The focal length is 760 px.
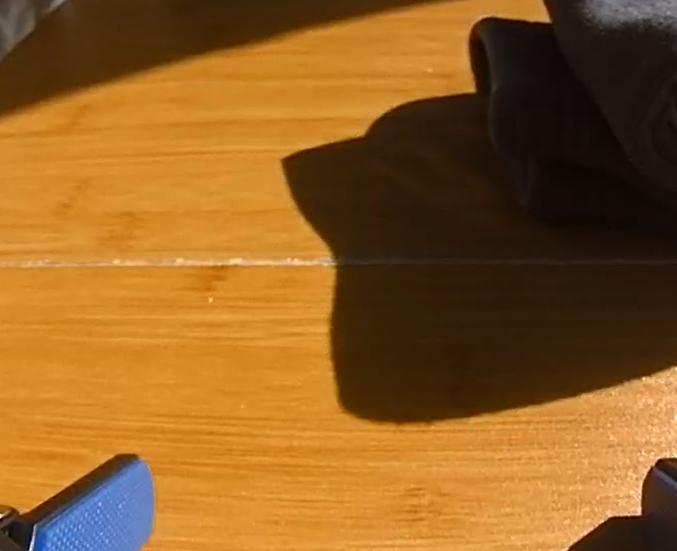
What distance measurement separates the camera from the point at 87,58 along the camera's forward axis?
0.344 meters

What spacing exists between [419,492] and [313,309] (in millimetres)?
63

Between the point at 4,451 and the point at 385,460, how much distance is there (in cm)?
8.9

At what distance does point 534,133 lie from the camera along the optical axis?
209 millimetres

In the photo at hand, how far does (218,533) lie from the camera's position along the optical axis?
0.148 meters

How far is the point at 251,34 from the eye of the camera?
0.352 m

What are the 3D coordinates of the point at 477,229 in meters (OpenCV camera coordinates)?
(0.041, -0.014, 0.223)

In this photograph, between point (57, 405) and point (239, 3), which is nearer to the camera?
point (57, 405)

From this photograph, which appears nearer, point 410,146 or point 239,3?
point 410,146

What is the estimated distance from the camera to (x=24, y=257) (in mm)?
223

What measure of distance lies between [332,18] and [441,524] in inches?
11.09

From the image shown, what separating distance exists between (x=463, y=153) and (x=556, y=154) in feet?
0.169

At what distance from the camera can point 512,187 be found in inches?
9.41

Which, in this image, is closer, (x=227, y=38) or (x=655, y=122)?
(x=655, y=122)

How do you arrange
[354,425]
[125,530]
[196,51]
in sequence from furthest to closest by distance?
[196,51], [354,425], [125,530]

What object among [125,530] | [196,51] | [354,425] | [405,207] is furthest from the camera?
[196,51]

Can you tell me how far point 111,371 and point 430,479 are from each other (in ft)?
0.272

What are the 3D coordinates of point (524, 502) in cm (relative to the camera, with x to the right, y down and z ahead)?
(3.8, 4.7, 15.0)

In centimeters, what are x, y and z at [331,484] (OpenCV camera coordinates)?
(-0.2, 4.4, 15.6)

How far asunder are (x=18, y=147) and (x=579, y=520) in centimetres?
24.3

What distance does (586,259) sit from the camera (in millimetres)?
210

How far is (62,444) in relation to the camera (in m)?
0.166

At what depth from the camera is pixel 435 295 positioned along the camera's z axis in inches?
7.92
